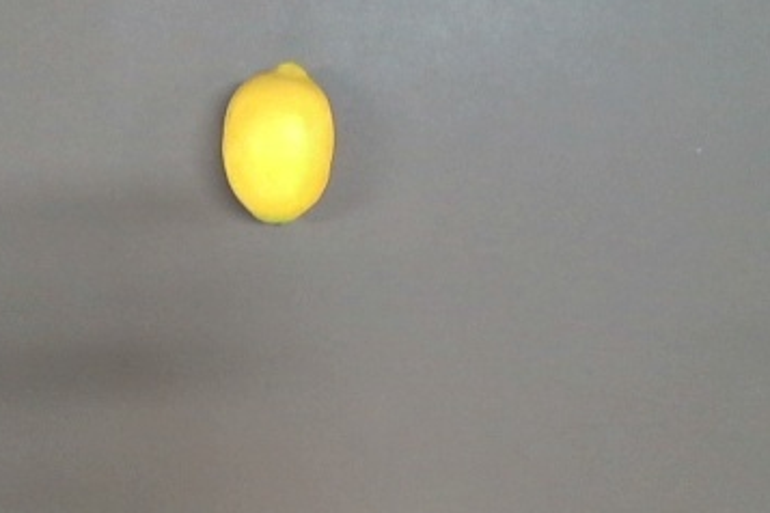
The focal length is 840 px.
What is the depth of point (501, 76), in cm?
50.4
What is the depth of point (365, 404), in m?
0.56
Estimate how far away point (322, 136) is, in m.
0.47
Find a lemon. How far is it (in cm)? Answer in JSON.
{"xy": [277, 123], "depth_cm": 45.7}
